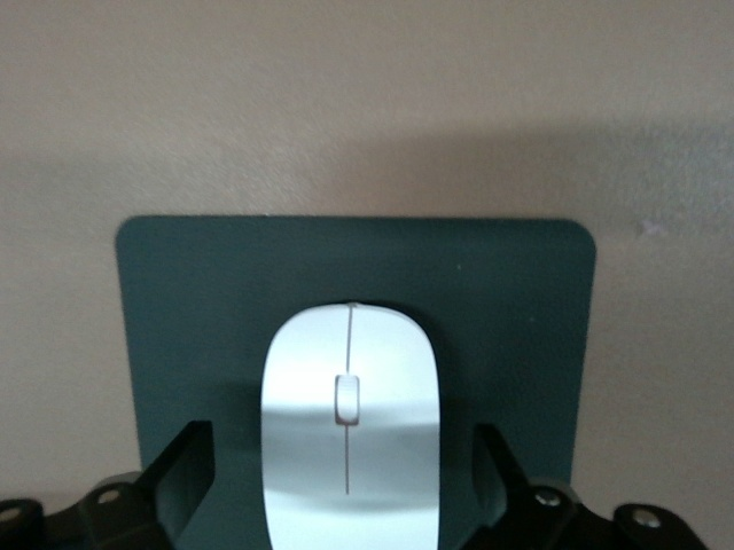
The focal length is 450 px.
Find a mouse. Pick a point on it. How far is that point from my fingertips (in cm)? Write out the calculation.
Where the fingertips would meet: pixel (342, 447), depth ≈ 16.4 cm
Mouse: pixel (350, 409), depth ≈ 14.1 cm
Forward = object depth − fingertip depth = 14.1 − 16.4 = -2.3 cm
Right of the fingertips ≈ 0.4 cm
Down from the fingertips ≈ -2.1 cm
Distance = √(forward² + right² + down²) = √((-2.3)² + 0.4² + (-2.1)²) = 3.1 cm
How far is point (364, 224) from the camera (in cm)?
14.9
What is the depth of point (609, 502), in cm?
15.9
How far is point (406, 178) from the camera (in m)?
0.145
